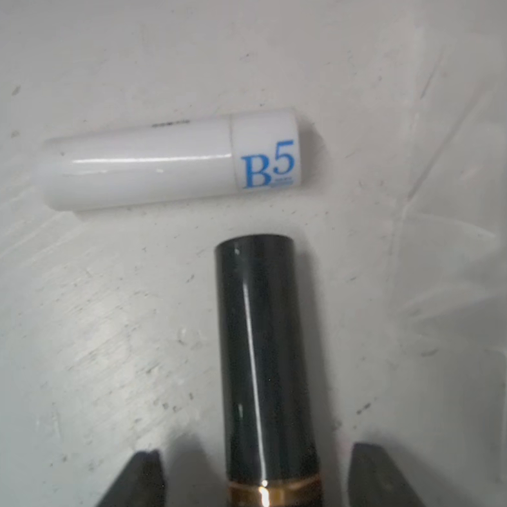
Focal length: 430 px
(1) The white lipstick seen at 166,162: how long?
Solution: about 2.7 in
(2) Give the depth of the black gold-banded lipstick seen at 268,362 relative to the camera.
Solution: about 3.6 in
